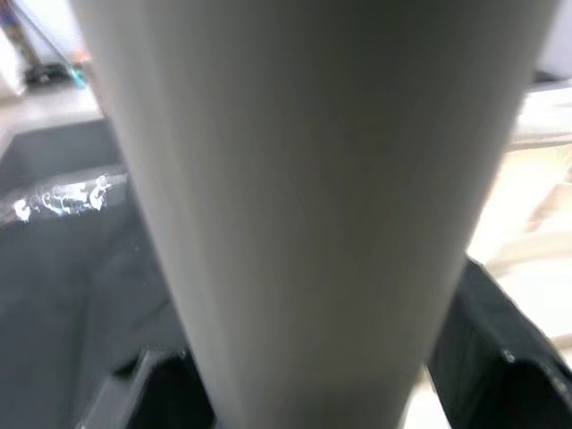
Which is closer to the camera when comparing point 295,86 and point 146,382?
point 295,86

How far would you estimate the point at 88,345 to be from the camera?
21.9 centimetres

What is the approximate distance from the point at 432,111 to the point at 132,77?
0.034m

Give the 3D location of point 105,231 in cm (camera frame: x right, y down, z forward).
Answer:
(-15.2, 2.1, 30.3)

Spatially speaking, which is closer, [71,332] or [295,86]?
[295,86]

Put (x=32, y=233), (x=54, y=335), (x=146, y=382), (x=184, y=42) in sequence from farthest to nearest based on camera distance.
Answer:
(x=32, y=233) > (x=54, y=335) > (x=146, y=382) > (x=184, y=42)

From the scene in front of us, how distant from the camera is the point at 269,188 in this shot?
4.4 centimetres

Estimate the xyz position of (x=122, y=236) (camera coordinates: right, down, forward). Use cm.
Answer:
(-13.5, 2.4, 29.7)

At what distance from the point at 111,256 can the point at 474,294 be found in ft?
0.901

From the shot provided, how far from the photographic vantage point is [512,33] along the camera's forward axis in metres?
0.039

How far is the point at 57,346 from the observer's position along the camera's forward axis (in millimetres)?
220

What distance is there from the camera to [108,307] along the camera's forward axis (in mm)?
240

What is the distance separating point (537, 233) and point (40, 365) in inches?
13.51

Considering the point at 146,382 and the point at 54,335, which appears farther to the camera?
the point at 54,335

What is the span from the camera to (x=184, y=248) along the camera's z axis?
0.053m

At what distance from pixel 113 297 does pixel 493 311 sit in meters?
0.246

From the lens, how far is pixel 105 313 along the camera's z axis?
9.32 inches

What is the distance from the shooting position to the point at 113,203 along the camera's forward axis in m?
0.335

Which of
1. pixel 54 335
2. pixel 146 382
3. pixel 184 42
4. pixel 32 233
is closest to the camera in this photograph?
pixel 184 42

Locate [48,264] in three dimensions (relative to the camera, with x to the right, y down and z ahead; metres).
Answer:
(-0.184, 0.044, 0.277)

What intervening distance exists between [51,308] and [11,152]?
30.5cm

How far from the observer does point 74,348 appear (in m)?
0.219
